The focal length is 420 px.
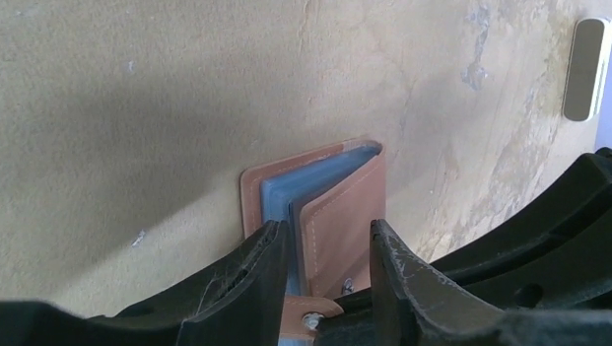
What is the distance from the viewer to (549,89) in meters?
0.383

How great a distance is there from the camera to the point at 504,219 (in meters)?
0.384

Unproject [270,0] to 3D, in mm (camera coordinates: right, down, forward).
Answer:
(-14, -67, 164)

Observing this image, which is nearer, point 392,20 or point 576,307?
point 576,307

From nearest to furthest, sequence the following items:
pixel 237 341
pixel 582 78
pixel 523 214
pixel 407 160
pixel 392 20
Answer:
pixel 237 341, pixel 523 214, pixel 392 20, pixel 407 160, pixel 582 78

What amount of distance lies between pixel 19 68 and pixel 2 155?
0.024 metres

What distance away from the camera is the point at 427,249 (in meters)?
0.299

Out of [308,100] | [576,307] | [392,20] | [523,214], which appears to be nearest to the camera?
[576,307]

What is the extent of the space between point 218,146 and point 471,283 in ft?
0.350

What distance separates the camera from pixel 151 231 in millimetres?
157

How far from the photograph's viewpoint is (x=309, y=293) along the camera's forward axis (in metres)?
0.173

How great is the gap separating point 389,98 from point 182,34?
119mm

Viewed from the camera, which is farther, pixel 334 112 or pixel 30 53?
pixel 334 112

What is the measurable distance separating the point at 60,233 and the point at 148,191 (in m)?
0.028

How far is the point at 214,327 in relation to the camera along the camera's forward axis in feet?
0.233

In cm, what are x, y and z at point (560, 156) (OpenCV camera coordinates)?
(29.1, -1.9, 45.4)

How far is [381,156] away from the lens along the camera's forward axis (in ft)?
0.712

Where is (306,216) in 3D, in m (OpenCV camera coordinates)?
(0.000, 0.017, 0.165)

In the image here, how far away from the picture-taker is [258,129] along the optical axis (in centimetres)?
17.6

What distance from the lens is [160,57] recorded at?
143 mm

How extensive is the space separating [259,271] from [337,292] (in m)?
0.093

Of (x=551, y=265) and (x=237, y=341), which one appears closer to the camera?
(x=237, y=341)

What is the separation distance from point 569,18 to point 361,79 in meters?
0.300
